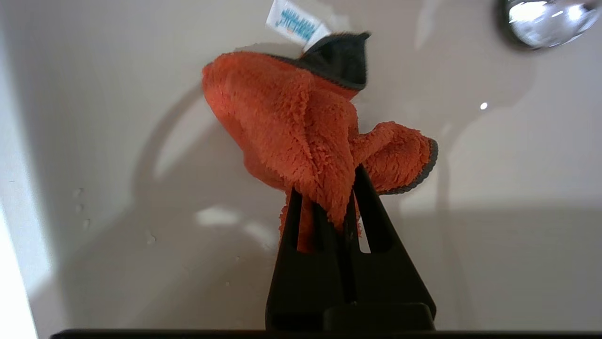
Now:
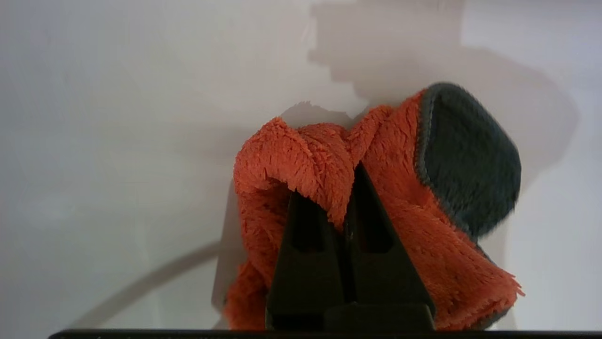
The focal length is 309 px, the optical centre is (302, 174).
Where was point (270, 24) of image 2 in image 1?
out of view
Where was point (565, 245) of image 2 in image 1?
[434, 68]
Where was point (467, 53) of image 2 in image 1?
out of view
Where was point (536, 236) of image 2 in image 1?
[415, 60]
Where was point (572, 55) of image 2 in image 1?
out of view
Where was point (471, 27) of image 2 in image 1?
out of view
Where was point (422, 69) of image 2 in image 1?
out of view
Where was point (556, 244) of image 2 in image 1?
[428, 67]
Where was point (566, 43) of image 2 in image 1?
out of view
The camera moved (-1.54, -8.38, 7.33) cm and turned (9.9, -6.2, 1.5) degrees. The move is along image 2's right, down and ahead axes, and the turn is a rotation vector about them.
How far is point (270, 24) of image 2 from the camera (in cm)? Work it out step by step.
In image 1: out of view, so can't triangulate
Estimated depth ~ 14.8 cm
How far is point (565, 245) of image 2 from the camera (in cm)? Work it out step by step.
In image 1: (434, 68)
Lens distortion: small
With the camera's turn undone = (434, 68) rotated by (-9.9, 6.2, -1.5) degrees = (466, 117)
Shift in y = 117 - 245 = -128 px
Pixels from centre = 117 - 174 = -57 px
Depth = (focal length * move down - pixels from centre * move ahead) / shift = (309 * (-8.38) - (-57) * 7.33) / (-128) = (-2589.42 - (-417.81)) / (-128) = -2171.61 / (-128) = 17.0 cm
